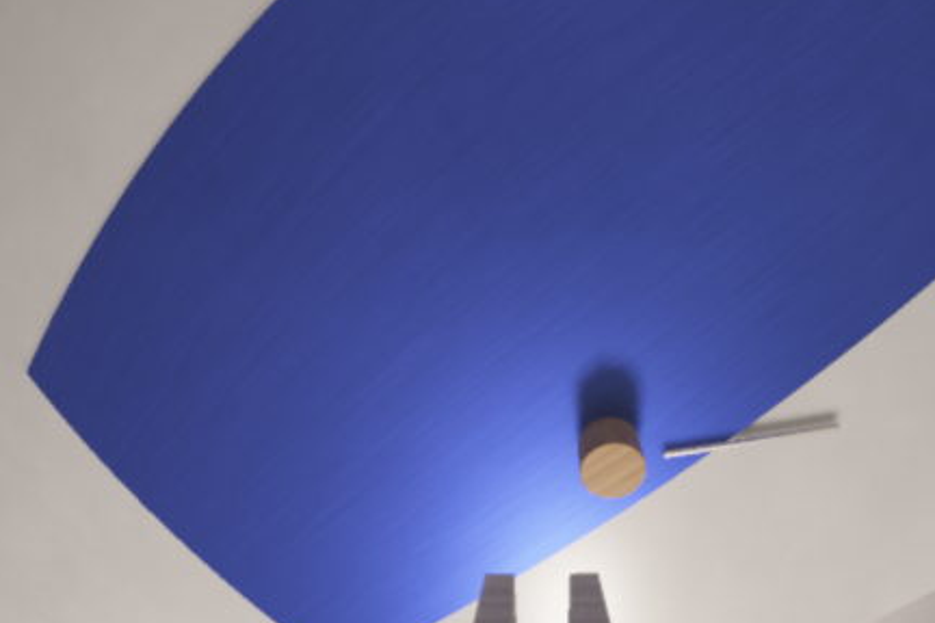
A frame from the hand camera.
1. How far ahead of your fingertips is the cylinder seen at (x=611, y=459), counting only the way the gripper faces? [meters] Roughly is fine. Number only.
0.10
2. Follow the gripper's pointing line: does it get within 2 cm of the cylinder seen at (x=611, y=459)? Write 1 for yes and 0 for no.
0
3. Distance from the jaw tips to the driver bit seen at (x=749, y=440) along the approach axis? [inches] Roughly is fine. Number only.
5
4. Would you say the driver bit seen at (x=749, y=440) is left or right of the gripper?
right
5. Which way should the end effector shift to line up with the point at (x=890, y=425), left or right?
right
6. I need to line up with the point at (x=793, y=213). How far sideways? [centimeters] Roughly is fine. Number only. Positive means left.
-9
